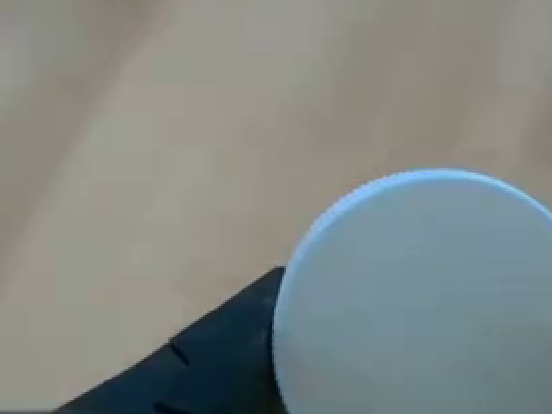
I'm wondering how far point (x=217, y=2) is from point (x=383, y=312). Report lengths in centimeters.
Close to 34.0 cm.

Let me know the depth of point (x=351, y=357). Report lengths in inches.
It's roughly 3.3 in from the lens.

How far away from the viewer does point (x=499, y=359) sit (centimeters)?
Somewhere near 8.0 cm.

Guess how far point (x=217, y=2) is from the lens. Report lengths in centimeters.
Point (x=217, y=2) sits about 39.0 cm away.

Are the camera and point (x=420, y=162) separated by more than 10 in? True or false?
true

